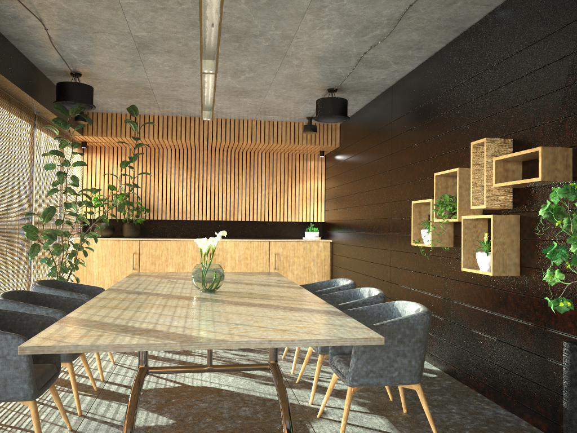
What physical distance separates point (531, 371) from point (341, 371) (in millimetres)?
1528

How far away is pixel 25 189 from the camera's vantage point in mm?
6658

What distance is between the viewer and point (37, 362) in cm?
360

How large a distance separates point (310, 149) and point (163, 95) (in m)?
3.33

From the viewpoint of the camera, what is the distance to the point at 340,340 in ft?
8.60

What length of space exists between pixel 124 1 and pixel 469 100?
3.34 meters

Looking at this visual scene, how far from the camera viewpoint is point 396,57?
5778 millimetres

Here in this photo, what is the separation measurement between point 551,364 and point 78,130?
7.68 metres

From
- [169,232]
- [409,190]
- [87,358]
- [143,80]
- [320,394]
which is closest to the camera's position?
[320,394]

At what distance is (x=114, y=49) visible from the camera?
566 cm

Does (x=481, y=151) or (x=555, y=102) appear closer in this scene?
(x=555, y=102)

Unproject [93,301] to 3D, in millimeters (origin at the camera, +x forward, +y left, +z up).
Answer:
(3770, 1473, -644)

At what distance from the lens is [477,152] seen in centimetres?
435

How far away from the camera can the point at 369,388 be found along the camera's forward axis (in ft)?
15.5

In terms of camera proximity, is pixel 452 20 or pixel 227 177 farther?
pixel 227 177

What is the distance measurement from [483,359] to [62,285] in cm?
430

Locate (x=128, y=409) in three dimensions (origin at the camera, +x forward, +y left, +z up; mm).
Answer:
(2811, 899, -1086)

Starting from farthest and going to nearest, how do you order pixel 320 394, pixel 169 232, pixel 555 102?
pixel 169 232, pixel 320 394, pixel 555 102

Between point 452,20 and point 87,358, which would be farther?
point 87,358

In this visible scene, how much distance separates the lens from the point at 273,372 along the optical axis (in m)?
3.18

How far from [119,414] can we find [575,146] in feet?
13.0

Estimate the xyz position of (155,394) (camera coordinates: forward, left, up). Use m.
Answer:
(4.46, 1.18, -1.59)

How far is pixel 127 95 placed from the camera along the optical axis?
24.9 ft
